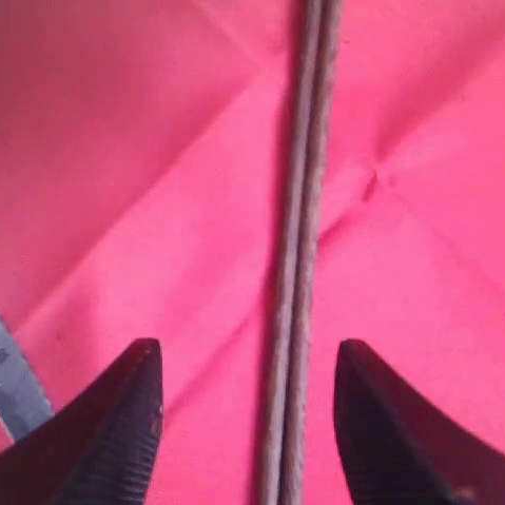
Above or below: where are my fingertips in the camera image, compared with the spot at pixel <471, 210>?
The fingertips appear below the spot at pixel <471, 210> in the camera image.

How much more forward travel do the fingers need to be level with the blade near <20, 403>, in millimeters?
44 millimeters ahead.

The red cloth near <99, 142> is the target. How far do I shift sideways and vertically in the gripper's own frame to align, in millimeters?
The in-plane displacement from the gripper axis to the red cloth near <99, 142> amounts to 45 millimeters to the left and 41 millimeters up.

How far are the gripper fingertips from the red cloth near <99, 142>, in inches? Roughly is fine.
The fingertips are 3 inches from the red cloth near <99, 142>.

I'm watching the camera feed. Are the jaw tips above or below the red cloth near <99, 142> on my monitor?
In the image, the jaw tips are below the red cloth near <99, 142>.

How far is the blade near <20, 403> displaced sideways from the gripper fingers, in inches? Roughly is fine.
About 3 inches to the left.

